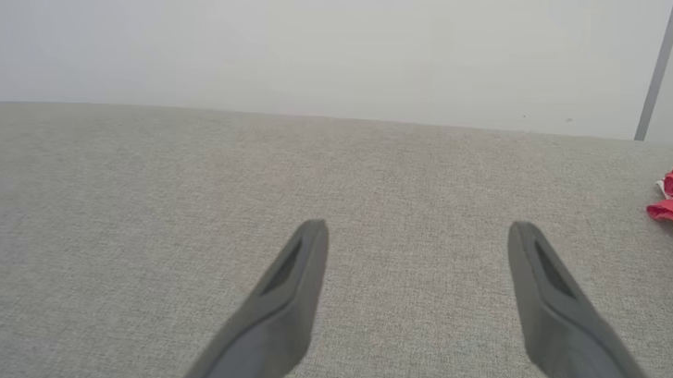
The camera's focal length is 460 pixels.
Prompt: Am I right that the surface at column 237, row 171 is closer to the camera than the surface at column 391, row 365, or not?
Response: Nope.

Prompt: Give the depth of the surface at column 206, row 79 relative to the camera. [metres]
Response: Approx. 0.731 m.

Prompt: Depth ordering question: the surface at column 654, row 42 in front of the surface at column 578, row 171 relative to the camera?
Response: Nope.

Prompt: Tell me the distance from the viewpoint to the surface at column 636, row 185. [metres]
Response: Approx. 0.349 m.

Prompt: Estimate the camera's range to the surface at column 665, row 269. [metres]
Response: Approx. 0.263 m.

